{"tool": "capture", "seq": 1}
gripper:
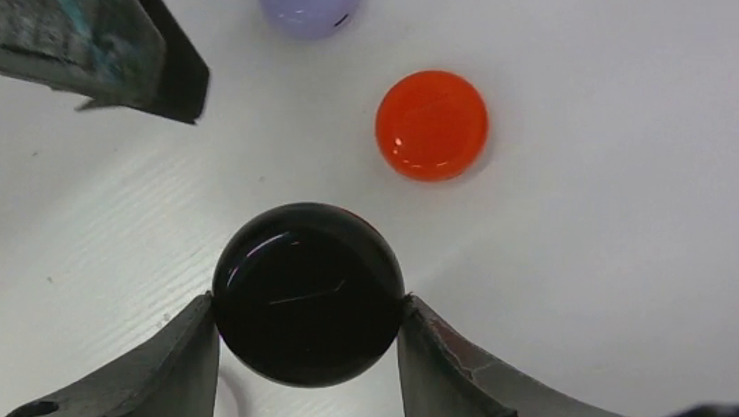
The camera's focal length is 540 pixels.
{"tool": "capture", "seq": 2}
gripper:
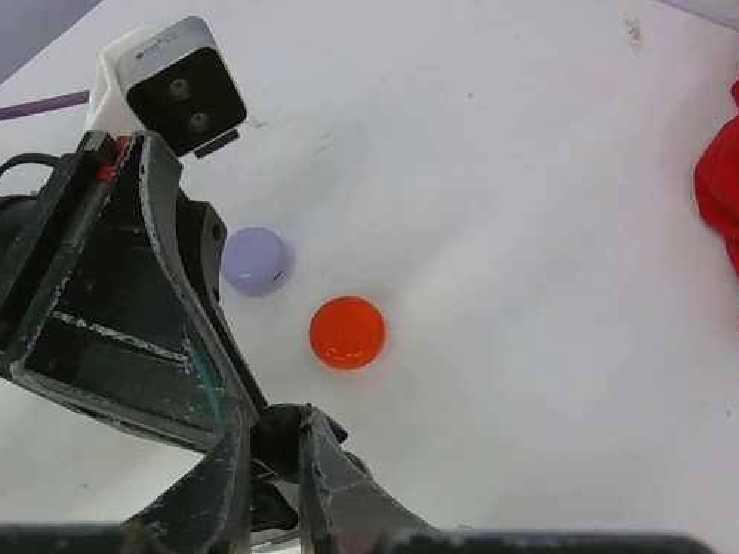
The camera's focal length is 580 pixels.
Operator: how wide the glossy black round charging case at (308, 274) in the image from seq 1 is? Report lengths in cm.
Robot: Around 4.7 centimetres
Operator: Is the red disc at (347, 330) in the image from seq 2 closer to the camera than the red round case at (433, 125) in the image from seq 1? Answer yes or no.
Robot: No
